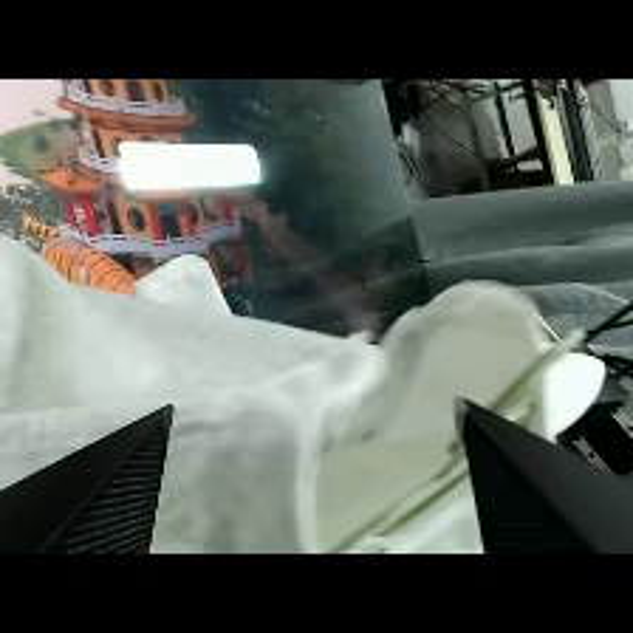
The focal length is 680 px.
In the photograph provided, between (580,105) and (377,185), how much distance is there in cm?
153.4

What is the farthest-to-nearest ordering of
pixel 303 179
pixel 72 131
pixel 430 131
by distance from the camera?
pixel 430 131, pixel 303 179, pixel 72 131

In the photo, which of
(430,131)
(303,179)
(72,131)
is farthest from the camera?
(430,131)

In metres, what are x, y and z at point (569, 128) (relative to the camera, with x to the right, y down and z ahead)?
(0.905, -0.658, 2.239)

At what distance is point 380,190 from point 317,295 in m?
0.277

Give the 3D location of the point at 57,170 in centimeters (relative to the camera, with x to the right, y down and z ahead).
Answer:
(-19.5, -12.8, 55.6)

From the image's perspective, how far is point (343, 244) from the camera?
3.012ft

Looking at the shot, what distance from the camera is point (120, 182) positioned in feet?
1.998

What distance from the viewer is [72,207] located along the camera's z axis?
56.1cm

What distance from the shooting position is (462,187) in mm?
2878

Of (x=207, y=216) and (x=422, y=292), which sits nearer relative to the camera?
(x=207, y=216)

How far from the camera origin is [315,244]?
861mm

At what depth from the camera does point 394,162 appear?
1100 millimetres

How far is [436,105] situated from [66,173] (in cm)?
259.8

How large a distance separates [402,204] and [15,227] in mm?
711

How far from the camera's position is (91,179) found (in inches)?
22.95

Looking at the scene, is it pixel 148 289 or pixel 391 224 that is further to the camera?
pixel 391 224

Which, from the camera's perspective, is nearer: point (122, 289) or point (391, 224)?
point (122, 289)

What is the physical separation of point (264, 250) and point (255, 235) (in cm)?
1.9

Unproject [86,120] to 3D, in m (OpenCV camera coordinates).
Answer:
(-0.182, -0.180, 0.590)

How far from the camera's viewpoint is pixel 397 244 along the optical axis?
1.056 m

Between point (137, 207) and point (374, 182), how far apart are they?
19.59 inches

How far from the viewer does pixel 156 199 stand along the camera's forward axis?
2.106 feet
